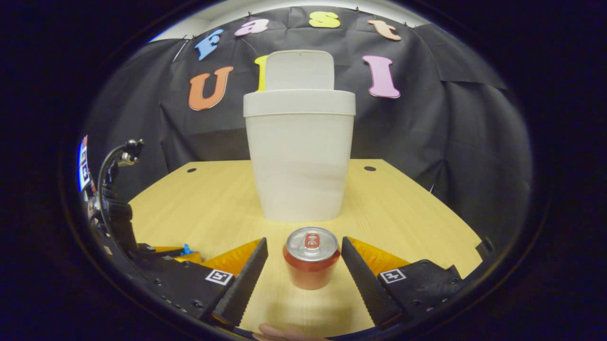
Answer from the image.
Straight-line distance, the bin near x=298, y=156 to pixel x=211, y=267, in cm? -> 22.0 cm
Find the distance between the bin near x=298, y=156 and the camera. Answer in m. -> 0.254 m
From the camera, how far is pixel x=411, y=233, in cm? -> 24.9 cm
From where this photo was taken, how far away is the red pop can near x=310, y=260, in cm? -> 11.9 cm
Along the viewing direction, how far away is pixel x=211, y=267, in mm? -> 78 mm
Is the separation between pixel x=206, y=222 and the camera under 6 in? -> no
